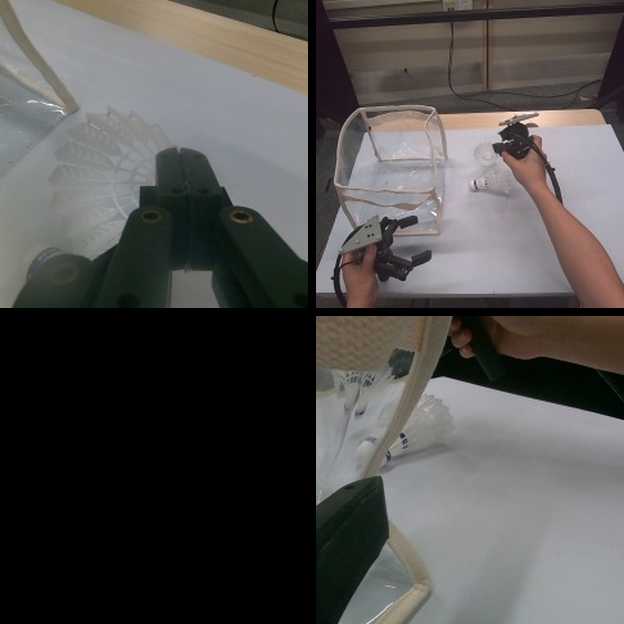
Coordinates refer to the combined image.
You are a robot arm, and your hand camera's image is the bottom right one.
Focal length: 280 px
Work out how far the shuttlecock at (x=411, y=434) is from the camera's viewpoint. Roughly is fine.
0.30 m
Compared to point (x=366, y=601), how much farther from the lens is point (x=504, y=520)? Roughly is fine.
0.08 m
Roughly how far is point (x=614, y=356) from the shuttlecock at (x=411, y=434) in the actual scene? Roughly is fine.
0.22 m
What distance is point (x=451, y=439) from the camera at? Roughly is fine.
0.36 m
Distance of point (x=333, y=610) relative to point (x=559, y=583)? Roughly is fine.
0.15 m
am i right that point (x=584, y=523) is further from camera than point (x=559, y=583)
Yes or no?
yes
